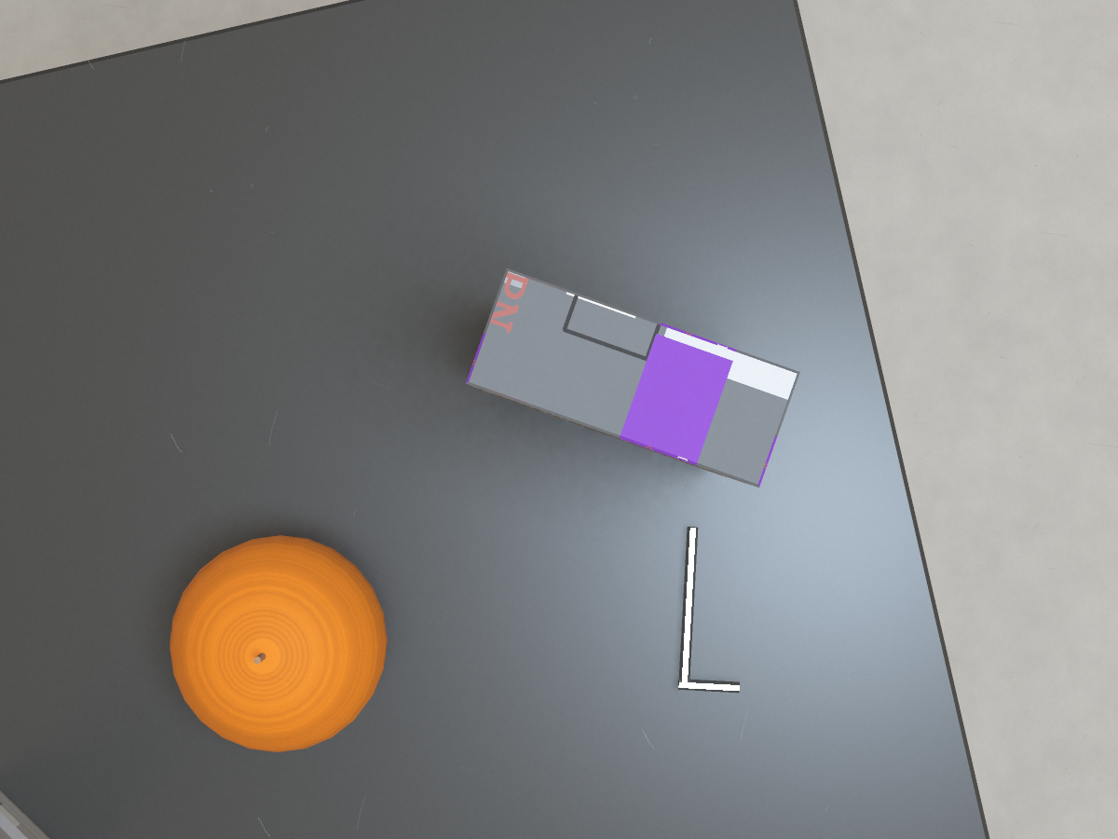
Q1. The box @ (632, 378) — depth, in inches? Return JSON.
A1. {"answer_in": 19.9}

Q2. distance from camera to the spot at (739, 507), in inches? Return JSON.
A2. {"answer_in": 26.5}

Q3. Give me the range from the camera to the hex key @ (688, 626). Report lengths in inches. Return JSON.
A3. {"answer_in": 26.3}

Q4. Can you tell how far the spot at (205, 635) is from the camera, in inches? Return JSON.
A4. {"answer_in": 23.8}

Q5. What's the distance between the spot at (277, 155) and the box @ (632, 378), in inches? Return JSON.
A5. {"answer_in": 9.1}

